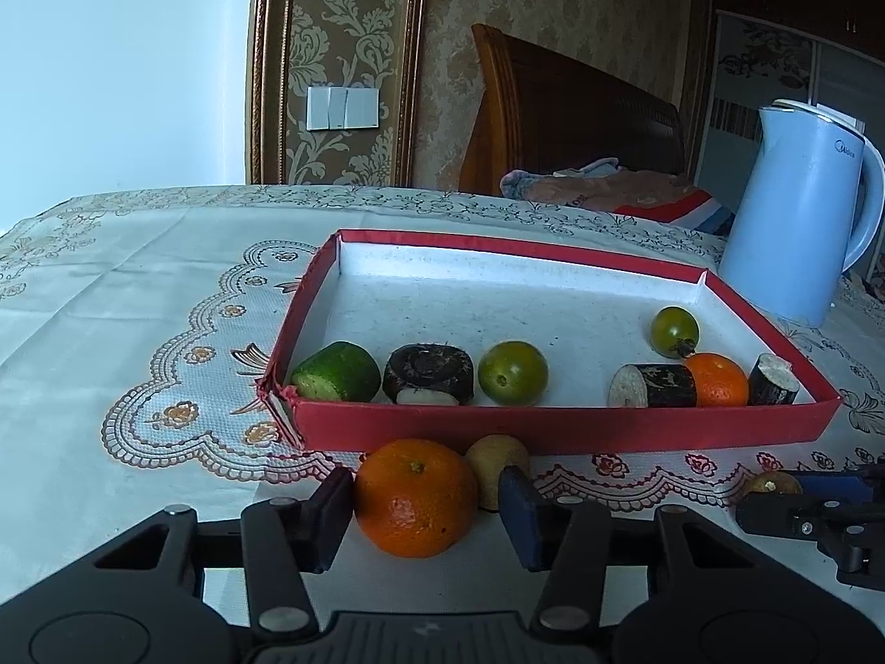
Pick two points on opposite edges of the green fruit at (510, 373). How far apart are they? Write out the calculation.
Actual span ≈ 3.4 cm
Opposite edges: (477, 373), (547, 373)
Span in the image = 547 - 477 = 70 px
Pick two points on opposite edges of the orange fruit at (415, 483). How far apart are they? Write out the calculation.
Actual span ≈ 3.8 cm
Opposite edges: (415, 439), (415, 557)
Span in the image = 557 - 439 = 118 px
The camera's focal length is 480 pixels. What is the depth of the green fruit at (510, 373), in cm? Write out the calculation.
Depth = focal length · actual span / span in the image = 480 · 3.4 / 70 = 23.3 cm
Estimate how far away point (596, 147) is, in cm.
151.3
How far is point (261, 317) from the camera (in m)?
0.291
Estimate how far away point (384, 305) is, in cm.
31.2
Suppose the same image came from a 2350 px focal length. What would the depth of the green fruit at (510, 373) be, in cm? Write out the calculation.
Depth = focal length · actual span / span in the image = 2350 · 3.4 / 70 = 114.1 cm
